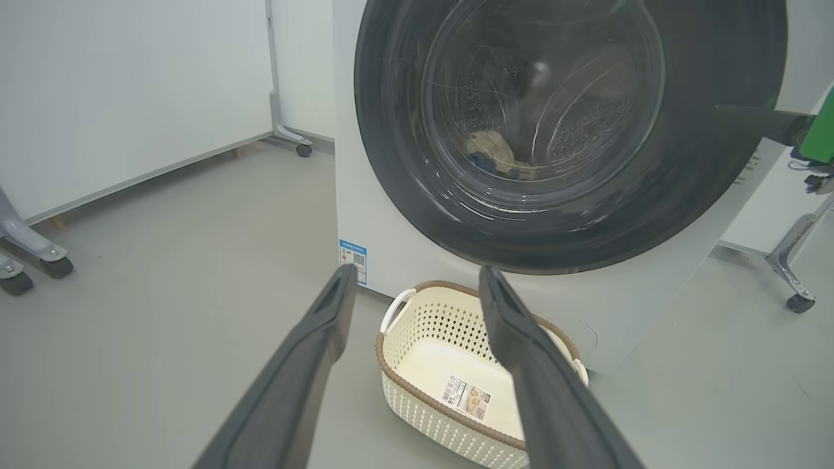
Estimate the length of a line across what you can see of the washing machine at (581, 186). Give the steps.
Actual size ≈ 59.8 cm
Opposite edges: (337, 186), (756, 186)
Apparent size = 756 - 337 = 419 px
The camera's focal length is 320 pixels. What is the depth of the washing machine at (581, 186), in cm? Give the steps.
Distance = focal length × actual size / apparent size = 320 × 59.8 / 419 = 45.7 cm
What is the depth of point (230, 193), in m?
1.069
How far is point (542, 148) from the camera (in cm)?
50.0
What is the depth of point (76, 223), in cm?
86.0
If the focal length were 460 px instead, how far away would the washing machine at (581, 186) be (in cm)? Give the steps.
Distance = focal length × actual size / apparent size = 460 × 59.8 / 419 = 65.7 cm
